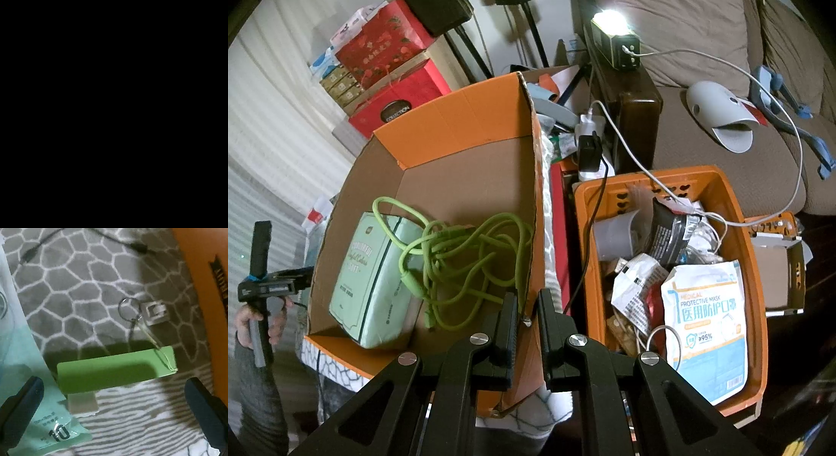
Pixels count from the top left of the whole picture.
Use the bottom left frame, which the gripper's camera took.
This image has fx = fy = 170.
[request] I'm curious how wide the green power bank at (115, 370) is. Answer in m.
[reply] 0.023 metres
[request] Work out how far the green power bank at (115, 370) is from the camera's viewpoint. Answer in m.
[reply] 0.123 metres
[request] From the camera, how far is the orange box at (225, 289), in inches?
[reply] 5.0 inches
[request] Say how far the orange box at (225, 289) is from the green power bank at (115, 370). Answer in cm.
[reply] 12.2 centimetres
